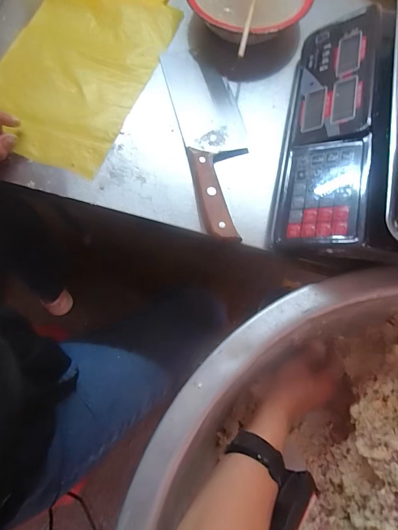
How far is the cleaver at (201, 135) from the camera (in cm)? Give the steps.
Opposite edges: (188, 51), (237, 240)
Real size ≈ 25.2 cm
Size in the image = √((237 − 188)² + (240 − 51)²) = 195 px
Focal length ≈ 340 px
Distance = focal length × real size ÷ size in the image = 340 × 25.2 ÷ 195 = 43.9 cm
